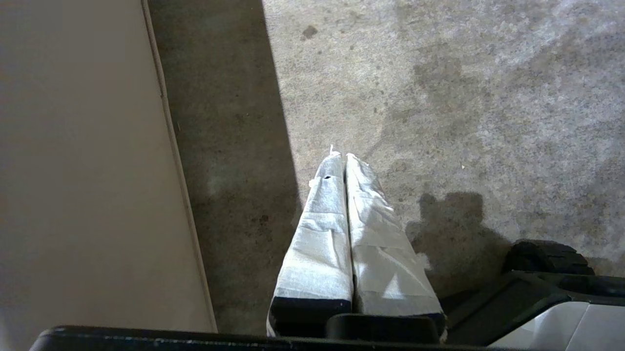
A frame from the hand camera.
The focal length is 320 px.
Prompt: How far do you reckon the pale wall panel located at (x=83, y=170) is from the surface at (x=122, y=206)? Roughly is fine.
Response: 50 millimeters

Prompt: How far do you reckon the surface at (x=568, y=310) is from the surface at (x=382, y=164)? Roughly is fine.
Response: 317 millimeters

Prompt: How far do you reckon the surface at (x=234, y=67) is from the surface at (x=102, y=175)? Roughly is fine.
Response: 361 millimeters

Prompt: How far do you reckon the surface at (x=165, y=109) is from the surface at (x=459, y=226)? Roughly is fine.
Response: 501 millimeters

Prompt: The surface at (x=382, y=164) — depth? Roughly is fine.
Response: 548 millimeters

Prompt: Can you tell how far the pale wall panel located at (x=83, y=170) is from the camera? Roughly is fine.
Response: 223 millimeters

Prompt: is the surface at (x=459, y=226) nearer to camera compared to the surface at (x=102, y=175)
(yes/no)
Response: no

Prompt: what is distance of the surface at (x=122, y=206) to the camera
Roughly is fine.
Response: 263 millimeters

